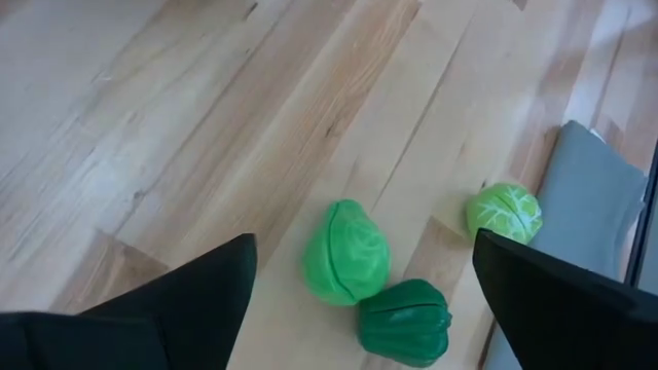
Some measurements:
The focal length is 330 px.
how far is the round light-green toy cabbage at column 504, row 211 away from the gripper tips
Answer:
approximately 157 mm
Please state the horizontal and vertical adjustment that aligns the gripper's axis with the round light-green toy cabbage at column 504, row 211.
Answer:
106 mm right, 36 mm down
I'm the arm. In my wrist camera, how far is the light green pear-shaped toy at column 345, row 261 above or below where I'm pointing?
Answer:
38 mm down
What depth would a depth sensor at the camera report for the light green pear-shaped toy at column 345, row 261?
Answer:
approximately 171 mm
